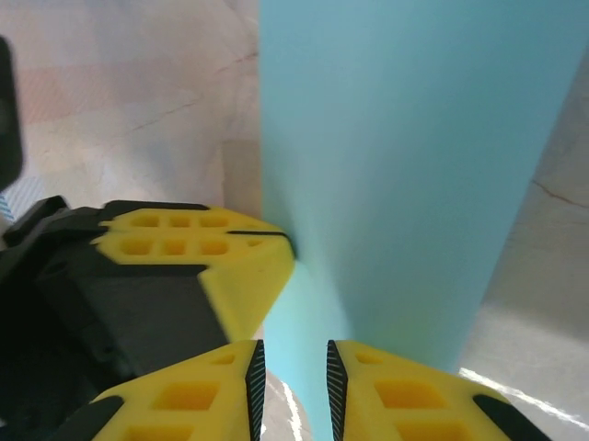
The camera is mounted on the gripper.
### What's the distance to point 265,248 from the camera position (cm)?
Approximately 12.3 centimetres.

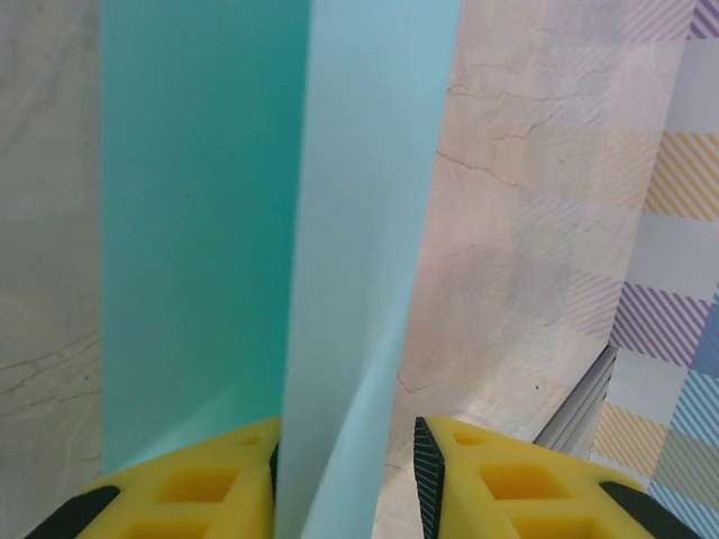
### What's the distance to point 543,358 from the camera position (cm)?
Approximately 30.9 centimetres.

